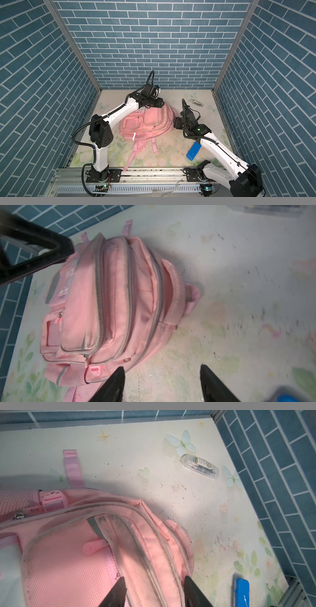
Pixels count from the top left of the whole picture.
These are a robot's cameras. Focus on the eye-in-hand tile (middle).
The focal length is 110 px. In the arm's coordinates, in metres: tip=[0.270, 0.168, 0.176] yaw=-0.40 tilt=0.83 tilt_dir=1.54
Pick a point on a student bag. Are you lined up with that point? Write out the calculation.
Student bag: pixel (111, 300)
Spot straight below the gripper: (187, 354)
Gap right in the picture ≈ -0.117 m
Gap up in the picture ≈ 0.094 m
Picture right, in the arm's axes = (cos(yaw), sin(yaw)) = (cos(-0.40), sin(-0.40)) = (0.921, -0.389)
Picture up, in the arm's axes = (-sin(yaw), cos(yaw)) = (0.389, 0.921)
Move = gap right × picture right + gap up × picture up = -0.117 × (0.921, -0.389) + 0.094 × (0.389, 0.921) = (-0.071, 0.132) m
Target = tip + move = (0.270, 0.168) + (-0.071, 0.132) = (0.199, 0.300) m
Distance to move = √((-0.071)² + 0.132²) = 0.150 m
Lined up (within 0.02 m)? 0.150 ≥ 0.02, so no
